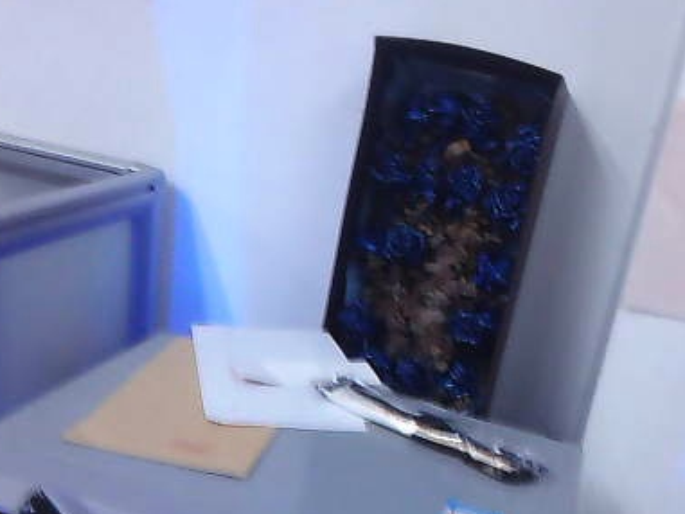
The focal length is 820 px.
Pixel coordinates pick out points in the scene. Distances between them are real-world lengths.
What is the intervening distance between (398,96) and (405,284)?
221mm

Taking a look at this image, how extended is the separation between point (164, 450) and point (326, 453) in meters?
0.13

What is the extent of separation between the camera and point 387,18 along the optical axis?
40.16 inches

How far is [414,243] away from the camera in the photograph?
0.97 m

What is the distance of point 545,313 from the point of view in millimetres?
1033

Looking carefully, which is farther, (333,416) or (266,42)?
(266,42)

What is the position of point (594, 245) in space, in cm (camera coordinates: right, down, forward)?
(31.3, -1.6, 99.5)

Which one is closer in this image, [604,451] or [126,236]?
[604,451]

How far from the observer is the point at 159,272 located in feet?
3.82

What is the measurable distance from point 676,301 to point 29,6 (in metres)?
0.92

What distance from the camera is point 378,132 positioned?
969 mm

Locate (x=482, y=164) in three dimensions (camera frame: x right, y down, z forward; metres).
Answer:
(0.163, -0.108, 0.948)

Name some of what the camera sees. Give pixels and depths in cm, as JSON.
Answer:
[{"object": "tan card", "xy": [171, 419], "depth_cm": 70.0}, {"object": "white sheet", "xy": [263, 396], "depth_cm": 75.6}]

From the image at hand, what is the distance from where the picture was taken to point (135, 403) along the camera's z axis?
72.0cm

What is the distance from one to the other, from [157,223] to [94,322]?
0.16 metres

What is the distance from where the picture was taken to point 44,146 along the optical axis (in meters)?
1.18

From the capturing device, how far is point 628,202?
971 millimetres
